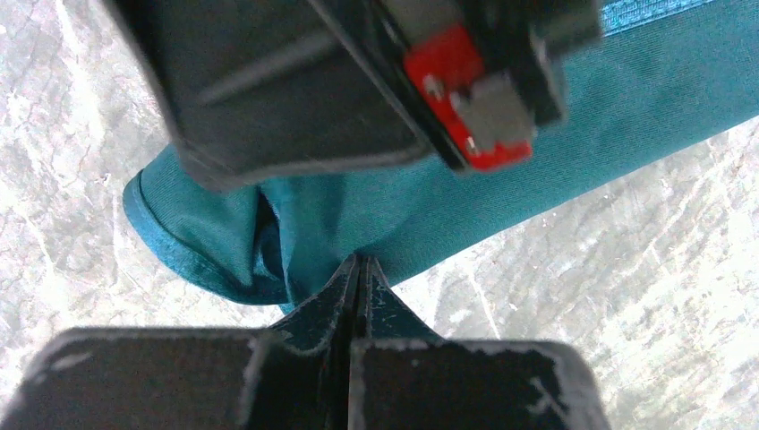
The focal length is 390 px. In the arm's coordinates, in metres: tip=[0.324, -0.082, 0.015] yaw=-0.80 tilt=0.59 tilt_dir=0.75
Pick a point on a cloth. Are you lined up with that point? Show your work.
Cloth: at (257, 242)
Going straight down, the gripper lands at: (363, 255)
Error right in the picture: about -0.036 m
Error up in the picture: about 0.012 m
Picture right, in the arm's axes = (cos(yaw), sin(yaw)) = (cos(-0.80), sin(-0.80)) = (0.697, -0.717)
Picture up, in the arm's axes = (-sin(yaw), cos(yaw)) = (0.717, 0.697)
Move = error right * picture right + error up * picture up = -0.036 * (0.697, -0.717) + 0.012 * (0.717, 0.697) = (-0.016, 0.034) m
Goal = tip + move = (0.324, -0.082) + (-0.016, 0.034) = (0.308, -0.048) m
Length of the move = sqrt((-0.016)^2 + 0.034^2) = 0.038 m
Lined up (within 0.02 m)? 0.038 >= 0.02, so no
